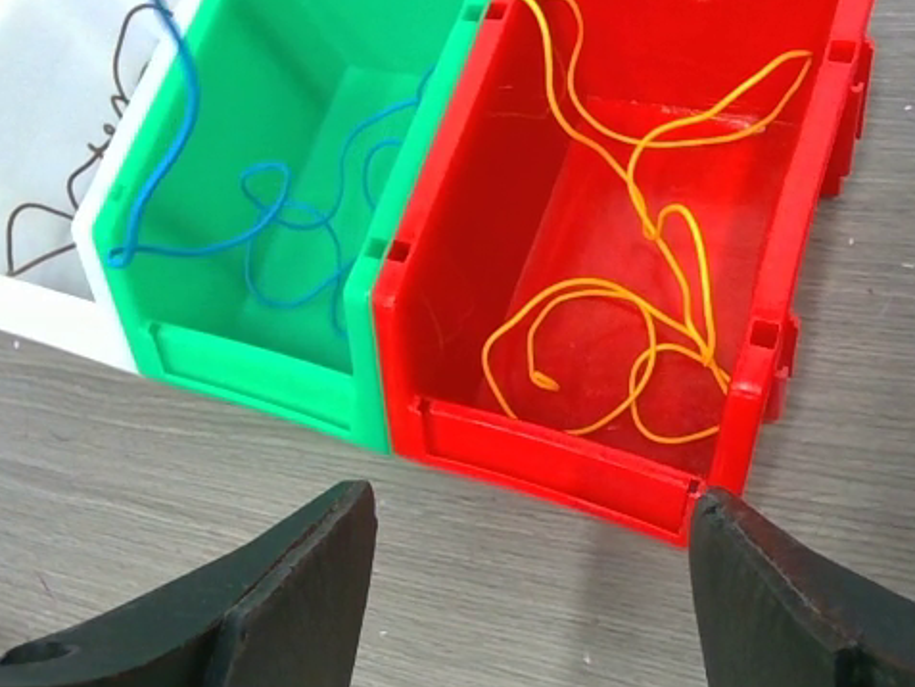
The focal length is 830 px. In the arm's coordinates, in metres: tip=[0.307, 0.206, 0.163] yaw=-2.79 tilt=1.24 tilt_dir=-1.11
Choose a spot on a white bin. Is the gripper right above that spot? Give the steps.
White bin: pixel (18, 110)
Going straight down, the gripper lands at: (658, 598)
Gap right in the picture ≈ -0.268 m
Gap up in the picture ≈ 0.216 m
Picture right, in the arm's axes = (cos(yaw), sin(yaw)) = (cos(-2.79), sin(-2.79)) = (-0.939, -0.344)
Picture up, in the arm's axes = (-sin(yaw), cos(yaw)) = (0.344, -0.939)
Move = gap right · picture right + gap up · picture up = -0.268 · (-0.939, -0.344) + 0.216 · (0.344, -0.939) = (0.326, -0.111) m
Target = tip + move = (0.307, 0.206) + (0.326, -0.111) = (0.633, 0.095) m
Distance to move = √(0.326² + (-0.111)²) = 0.344 m
Lined up (within 0.02 m)? 0.344 ≥ 0.02, so no
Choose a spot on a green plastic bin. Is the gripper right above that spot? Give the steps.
Green plastic bin: pixel (340, 14)
Going straight down, the gripper lands at: (658, 598)
Gap right in the picture ≈ -0.112 m
Gap up in the picture ≈ 0.237 m
Picture right, in the arm's axes = (cos(yaw), sin(yaw)) = (cos(-2.79), sin(-2.79)) = (-0.939, -0.344)
Picture up, in the arm's axes = (-sin(yaw), cos(yaw)) = (0.344, -0.939)
Move = gap right · picture right + gap up · picture up = -0.112 · (-0.939, -0.344) + 0.237 · (0.344, -0.939) = (0.187, -0.184) m
Target = tip + move = (0.307, 0.206) + (0.187, -0.184) = (0.494, 0.022) m
Distance to move = √(0.187² + (-0.184)²) = 0.262 m
Lined up (within 0.02 m)? 0.262 ≥ 0.02, so no
